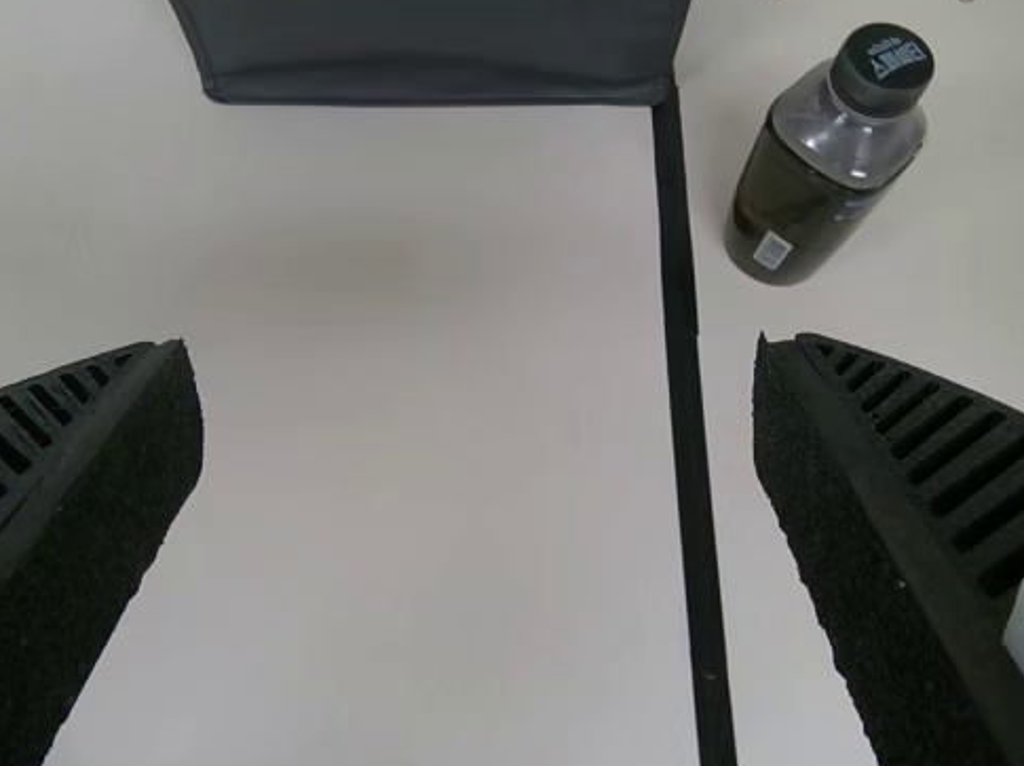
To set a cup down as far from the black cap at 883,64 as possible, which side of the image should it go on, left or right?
left
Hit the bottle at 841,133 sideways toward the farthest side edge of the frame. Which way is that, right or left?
left
